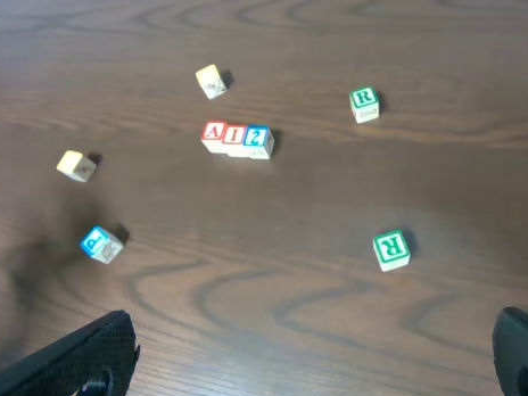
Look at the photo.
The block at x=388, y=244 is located 29 cm from the end effector's fingertips.
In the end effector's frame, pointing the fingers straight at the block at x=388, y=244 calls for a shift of 8 cm right and 12 cm down.
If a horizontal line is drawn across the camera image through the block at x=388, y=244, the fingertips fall below it.
